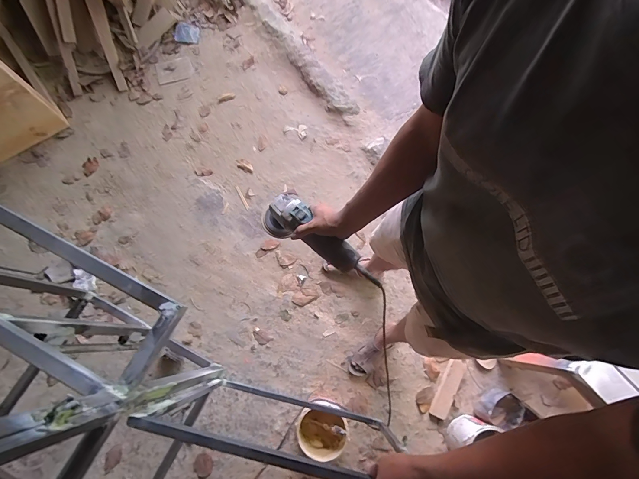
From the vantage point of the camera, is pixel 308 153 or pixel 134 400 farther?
pixel 308 153

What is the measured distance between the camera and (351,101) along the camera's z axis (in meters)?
1.699

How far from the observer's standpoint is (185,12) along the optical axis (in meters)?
1.897

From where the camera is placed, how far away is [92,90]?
1781 mm

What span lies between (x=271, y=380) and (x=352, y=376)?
34.8cm

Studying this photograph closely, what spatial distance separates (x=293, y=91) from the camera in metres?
1.789

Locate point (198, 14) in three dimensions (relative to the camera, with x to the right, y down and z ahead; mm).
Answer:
(-705, -1303, 1880)

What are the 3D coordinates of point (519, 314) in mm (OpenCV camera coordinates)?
(194, 73, 314)

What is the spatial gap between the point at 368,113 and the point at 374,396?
1.371 metres

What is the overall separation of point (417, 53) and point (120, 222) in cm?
189.5

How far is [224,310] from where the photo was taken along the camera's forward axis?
146.6 cm

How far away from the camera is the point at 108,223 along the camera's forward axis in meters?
1.605

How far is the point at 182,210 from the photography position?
159.0cm

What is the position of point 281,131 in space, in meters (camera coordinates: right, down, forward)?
(-0.203, -0.570, 1.714)

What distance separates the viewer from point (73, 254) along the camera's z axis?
0.614m

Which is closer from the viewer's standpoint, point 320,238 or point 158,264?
point 320,238

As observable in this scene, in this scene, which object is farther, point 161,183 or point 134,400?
point 161,183

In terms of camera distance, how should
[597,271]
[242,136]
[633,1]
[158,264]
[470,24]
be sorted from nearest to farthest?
1. [633,1]
2. [597,271]
3. [470,24]
4. [158,264]
5. [242,136]

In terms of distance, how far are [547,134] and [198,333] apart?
1498 millimetres

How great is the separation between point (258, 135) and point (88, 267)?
1.244 metres

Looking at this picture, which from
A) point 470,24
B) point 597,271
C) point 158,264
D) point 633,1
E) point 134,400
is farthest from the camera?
point 158,264

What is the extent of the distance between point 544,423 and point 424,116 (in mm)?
411

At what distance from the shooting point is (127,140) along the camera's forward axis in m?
1.660
